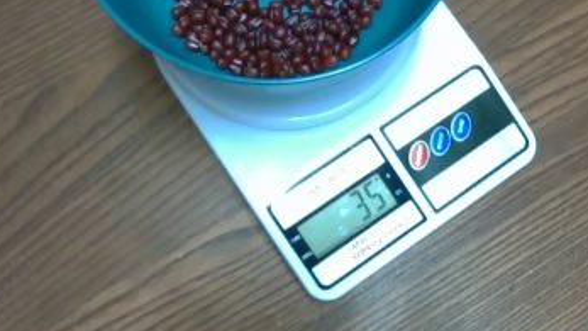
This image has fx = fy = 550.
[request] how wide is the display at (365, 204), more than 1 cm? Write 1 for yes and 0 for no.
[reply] 1
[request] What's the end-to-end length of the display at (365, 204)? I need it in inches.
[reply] about 2.0 in
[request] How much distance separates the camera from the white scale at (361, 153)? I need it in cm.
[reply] about 29.4 cm
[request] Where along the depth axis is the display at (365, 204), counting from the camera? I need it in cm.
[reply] about 29.3 cm
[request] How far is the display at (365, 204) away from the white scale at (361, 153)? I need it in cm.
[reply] about 2.7 cm
